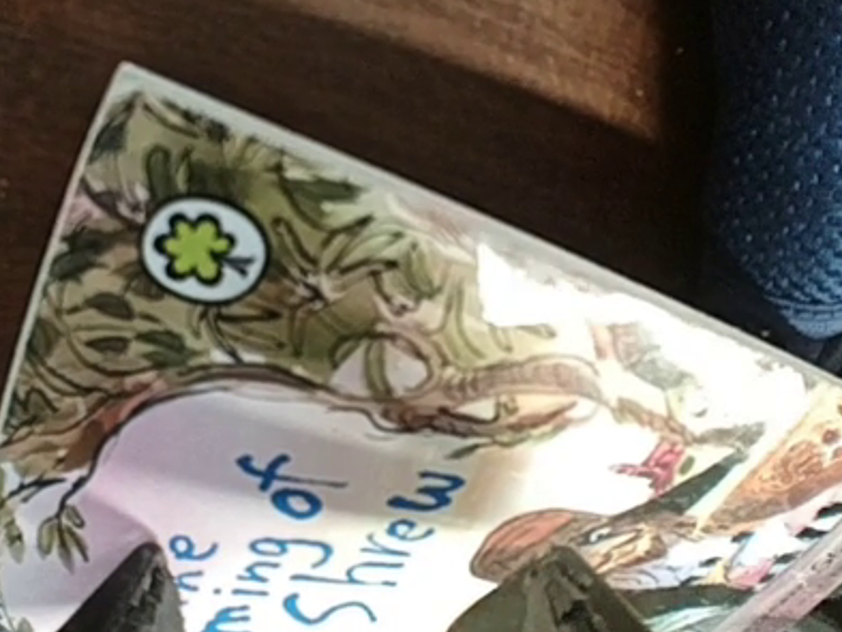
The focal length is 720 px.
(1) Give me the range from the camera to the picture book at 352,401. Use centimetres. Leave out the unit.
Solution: 8.5
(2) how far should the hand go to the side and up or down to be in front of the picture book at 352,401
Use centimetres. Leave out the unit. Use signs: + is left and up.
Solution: [+0.1, +3.0]
